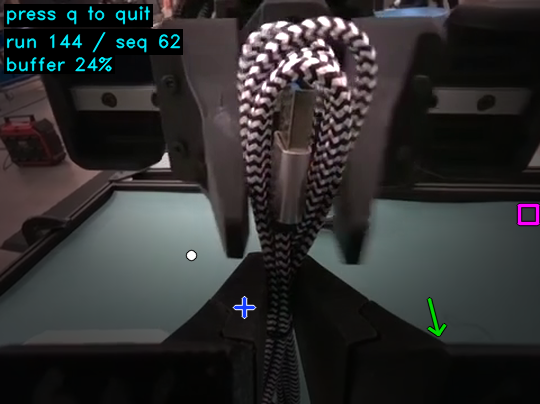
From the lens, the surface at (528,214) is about 569 millimetres away.
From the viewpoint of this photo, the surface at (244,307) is 70 millimetres away.
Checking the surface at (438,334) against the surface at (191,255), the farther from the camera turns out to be the surface at (191,255).
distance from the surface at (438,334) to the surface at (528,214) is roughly 297 millimetres
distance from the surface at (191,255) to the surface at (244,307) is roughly 481 millimetres
